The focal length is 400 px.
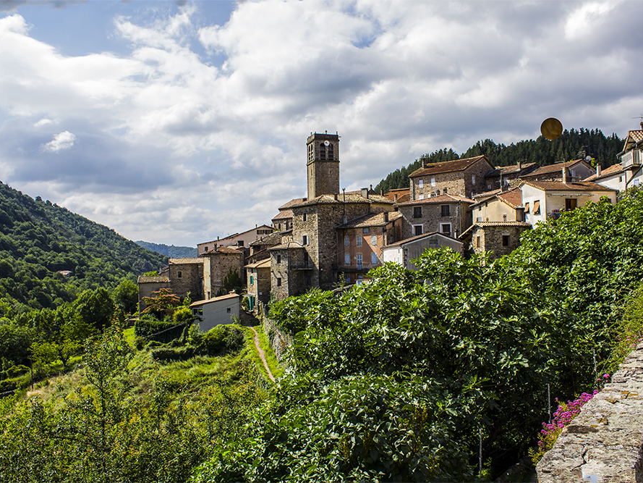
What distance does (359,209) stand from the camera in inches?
1578

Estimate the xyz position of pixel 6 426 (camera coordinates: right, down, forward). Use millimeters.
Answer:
(-9460, 5564, 12258)

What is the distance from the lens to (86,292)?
61501 mm

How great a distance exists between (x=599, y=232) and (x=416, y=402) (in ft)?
30.1

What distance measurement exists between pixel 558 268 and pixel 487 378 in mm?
7016

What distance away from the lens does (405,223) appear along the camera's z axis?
120 ft

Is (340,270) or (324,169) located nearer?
(340,270)

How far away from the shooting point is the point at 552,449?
3.04 m

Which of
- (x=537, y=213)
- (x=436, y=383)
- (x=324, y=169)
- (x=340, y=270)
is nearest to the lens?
(x=436, y=383)

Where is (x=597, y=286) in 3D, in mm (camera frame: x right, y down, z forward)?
(7246, 1177, 10262)

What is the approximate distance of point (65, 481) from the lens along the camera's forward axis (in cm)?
987

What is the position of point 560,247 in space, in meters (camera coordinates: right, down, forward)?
(7.26, 0.18, 11.90)

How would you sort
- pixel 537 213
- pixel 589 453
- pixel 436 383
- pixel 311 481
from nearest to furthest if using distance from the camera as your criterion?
pixel 589 453, pixel 311 481, pixel 436 383, pixel 537 213

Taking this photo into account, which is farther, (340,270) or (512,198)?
(340,270)

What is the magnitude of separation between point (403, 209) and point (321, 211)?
7.89 metres

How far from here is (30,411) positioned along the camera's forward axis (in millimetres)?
12381

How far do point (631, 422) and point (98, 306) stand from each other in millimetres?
63592

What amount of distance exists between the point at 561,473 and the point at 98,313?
63.0 metres

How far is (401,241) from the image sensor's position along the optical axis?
106 ft

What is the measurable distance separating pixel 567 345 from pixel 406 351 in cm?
298

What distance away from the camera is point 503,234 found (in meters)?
27.8

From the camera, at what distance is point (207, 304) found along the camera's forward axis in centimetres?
3956

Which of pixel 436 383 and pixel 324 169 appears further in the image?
pixel 324 169
